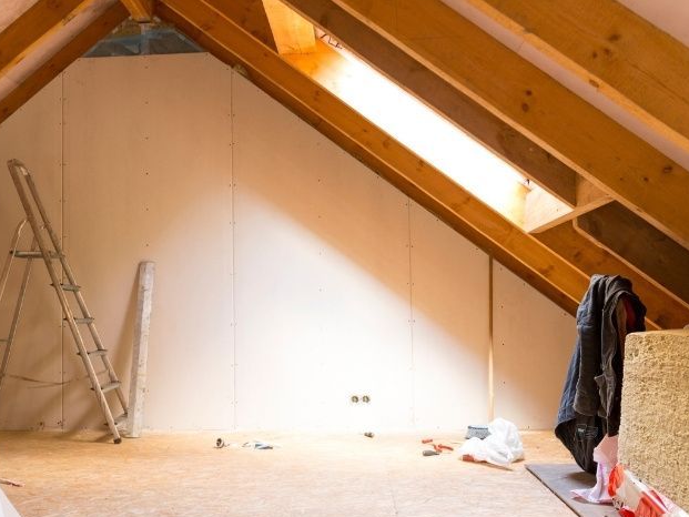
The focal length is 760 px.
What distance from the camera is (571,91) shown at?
102 inches

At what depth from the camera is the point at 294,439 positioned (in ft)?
16.1

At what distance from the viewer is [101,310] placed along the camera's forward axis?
207 inches

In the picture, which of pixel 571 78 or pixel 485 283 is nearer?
pixel 571 78

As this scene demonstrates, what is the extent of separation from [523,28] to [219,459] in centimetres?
304

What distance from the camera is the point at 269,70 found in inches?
184

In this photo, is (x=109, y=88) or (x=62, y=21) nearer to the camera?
(x=62, y=21)

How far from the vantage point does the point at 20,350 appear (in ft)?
17.1

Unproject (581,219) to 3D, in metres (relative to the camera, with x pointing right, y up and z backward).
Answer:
(0.95, 0.16, -3.13)

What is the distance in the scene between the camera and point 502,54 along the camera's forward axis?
8.64ft

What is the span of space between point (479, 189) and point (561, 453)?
1687 millimetres

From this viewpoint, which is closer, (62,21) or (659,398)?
(659,398)

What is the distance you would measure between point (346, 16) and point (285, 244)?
2.36m

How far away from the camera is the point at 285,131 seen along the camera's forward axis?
17.6ft

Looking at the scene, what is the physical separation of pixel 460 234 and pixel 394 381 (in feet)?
3.65

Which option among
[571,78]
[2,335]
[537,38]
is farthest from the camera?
[2,335]

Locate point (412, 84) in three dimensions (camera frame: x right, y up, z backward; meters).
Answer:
(0.27, 0.71, -3.17)

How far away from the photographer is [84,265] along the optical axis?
5.30 m

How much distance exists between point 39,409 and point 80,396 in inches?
12.5

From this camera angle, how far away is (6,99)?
5195 millimetres

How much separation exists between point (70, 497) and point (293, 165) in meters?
2.79

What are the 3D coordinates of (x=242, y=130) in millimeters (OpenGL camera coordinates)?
(-720, 899, -5371)

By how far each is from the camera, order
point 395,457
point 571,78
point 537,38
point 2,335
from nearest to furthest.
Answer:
point 537,38
point 571,78
point 395,457
point 2,335
